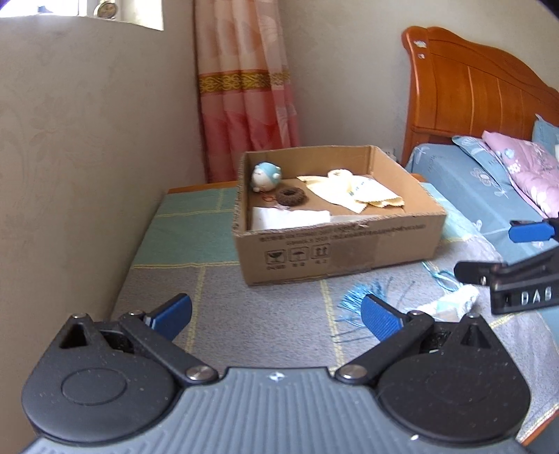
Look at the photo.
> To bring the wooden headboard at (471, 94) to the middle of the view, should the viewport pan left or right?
Right
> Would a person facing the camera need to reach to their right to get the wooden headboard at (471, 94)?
No
